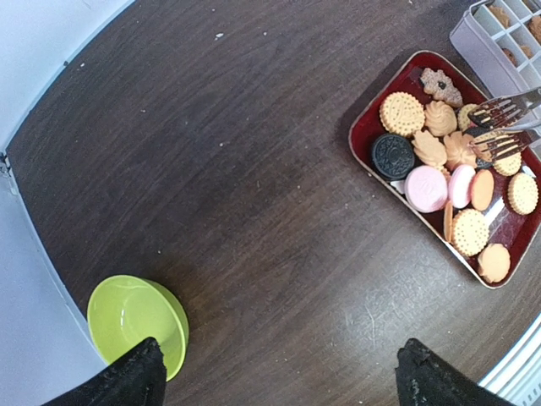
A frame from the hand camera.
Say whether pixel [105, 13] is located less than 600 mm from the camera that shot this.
Yes
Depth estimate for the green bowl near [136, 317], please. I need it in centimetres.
Roughly 26.8 cm.
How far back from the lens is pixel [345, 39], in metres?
Estimated at 0.280 m.
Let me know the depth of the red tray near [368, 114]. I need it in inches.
About 10.2 in from the camera.
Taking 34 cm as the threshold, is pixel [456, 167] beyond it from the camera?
No
